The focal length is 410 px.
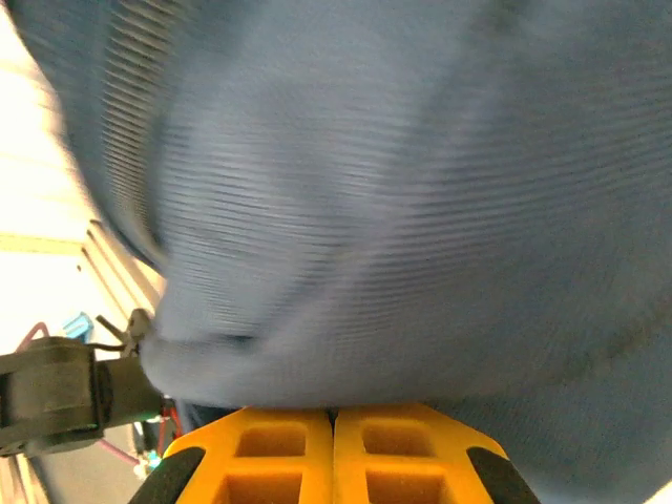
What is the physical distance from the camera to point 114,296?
0.532m

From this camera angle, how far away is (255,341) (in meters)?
0.065

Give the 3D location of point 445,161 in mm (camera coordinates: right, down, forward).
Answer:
(14, -12, 53)

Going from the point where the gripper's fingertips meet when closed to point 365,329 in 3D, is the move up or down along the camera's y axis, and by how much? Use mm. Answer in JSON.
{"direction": "up", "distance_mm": 24}

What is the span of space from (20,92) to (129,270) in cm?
25.0

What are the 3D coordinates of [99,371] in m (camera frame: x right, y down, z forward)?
(-0.215, 0.109, 0.367)

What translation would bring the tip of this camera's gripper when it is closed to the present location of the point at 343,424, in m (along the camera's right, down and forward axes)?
(0.000, -0.006, -0.024)

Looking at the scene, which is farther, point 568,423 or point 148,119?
point 568,423

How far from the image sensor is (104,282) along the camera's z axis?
55.9cm

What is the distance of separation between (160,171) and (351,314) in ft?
0.118

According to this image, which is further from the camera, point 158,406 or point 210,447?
point 158,406

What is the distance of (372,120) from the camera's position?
0.175 ft

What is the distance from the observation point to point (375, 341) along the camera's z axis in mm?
64

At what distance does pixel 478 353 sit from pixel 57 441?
35.5 centimetres

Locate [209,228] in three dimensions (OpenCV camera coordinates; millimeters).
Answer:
(-19, -3, 60)

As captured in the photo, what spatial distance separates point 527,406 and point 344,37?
8.1 cm

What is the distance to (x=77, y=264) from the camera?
63.4 cm

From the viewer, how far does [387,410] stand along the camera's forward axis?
0.246 ft

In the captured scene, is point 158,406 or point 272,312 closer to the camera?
point 272,312

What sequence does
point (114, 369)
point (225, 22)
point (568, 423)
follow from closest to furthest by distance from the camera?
point (225, 22), point (568, 423), point (114, 369)

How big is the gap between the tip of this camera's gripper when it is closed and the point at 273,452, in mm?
25

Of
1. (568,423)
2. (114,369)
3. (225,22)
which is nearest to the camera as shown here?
(225,22)

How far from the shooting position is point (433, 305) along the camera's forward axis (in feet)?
0.204

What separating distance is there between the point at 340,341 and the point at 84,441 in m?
0.358

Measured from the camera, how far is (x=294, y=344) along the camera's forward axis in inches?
2.49

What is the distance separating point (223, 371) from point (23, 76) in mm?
598

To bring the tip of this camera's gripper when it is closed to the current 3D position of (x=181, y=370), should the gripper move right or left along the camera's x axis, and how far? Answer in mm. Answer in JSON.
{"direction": "left", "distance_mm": 28}
